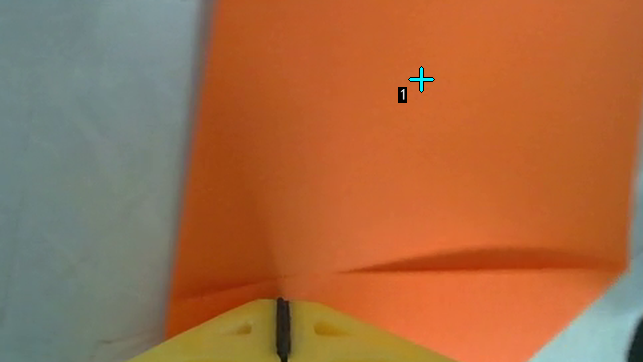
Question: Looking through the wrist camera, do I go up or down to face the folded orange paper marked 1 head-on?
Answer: up

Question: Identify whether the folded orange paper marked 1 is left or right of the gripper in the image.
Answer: right

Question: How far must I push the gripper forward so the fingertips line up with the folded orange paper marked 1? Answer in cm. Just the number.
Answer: 2.6

